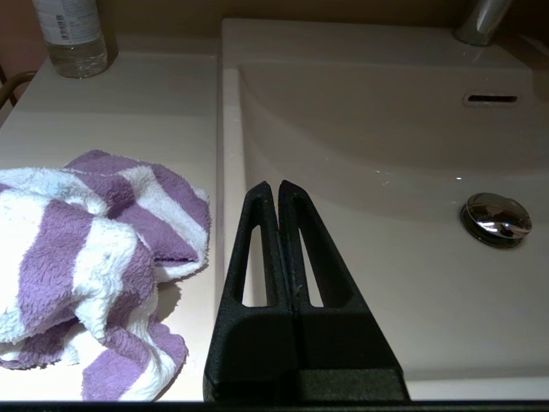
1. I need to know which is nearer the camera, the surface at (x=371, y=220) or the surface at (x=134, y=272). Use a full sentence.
Out of the surface at (x=371, y=220) and the surface at (x=134, y=272), closest to the camera is the surface at (x=134, y=272).
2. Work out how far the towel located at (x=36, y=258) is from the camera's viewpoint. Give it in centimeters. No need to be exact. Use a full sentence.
Along the camera's viewing axis, the towel located at (x=36, y=258) is 17 centimeters out.
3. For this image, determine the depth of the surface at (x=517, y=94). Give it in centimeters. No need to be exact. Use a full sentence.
The estimated depth of the surface at (x=517, y=94) from the camera is 45 centimeters.
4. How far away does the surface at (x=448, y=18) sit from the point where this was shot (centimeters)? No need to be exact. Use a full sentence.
Along the camera's viewing axis, the surface at (x=448, y=18) is 50 centimeters out.
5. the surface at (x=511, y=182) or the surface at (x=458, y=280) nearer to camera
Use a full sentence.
Checking the surface at (x=511, y=182) against the surface at (x=458, y=280), the one with less depth is the surface at (x=458, y=280).
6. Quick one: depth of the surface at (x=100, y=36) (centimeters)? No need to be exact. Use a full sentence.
From the viewpoint of this photo, the surface at (x=100, y=36) is 43 centimeters away.
